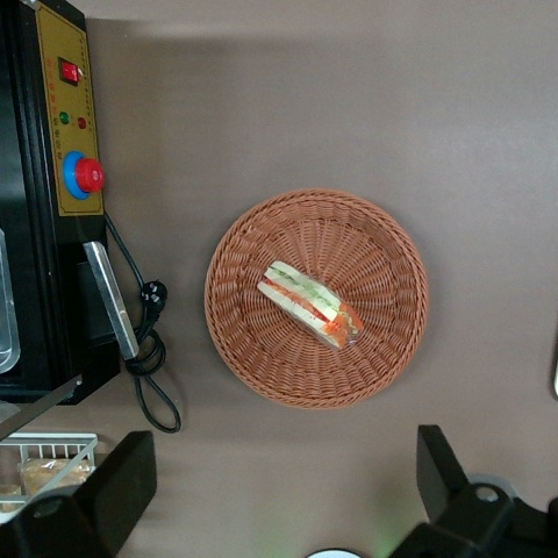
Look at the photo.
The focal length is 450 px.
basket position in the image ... x=230, y=337
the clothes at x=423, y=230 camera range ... No clothes in view.
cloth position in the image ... Not in the image.
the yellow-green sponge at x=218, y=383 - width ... Not in frame.
